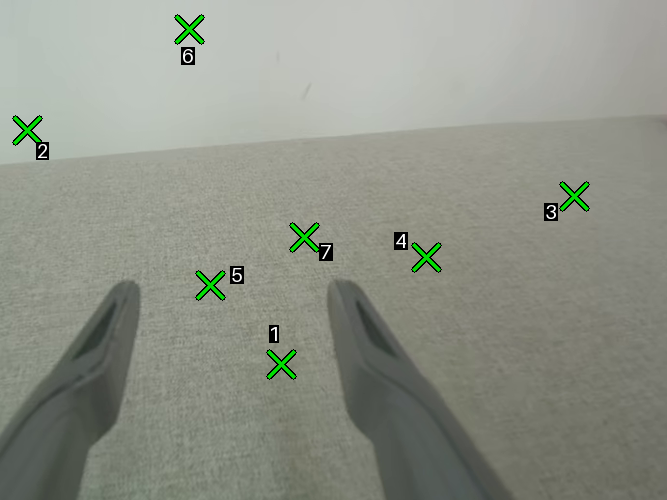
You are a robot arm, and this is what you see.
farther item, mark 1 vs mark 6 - Mark 6
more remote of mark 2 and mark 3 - Mark 2
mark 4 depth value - 9.2 inches
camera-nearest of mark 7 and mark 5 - Mark 5
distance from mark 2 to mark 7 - 14.2 inches
